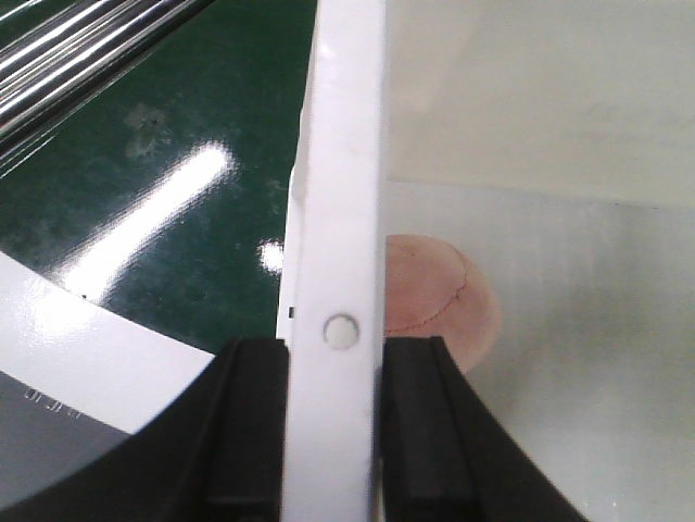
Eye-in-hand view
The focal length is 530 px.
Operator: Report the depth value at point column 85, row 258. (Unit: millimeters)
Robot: Approximately 410mm
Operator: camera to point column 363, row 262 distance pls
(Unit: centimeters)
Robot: Approximately 9.7cm
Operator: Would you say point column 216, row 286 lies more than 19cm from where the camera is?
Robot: Yes
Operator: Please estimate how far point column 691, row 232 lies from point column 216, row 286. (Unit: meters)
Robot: Approximately 0.342m
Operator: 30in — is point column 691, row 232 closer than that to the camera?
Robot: Yes
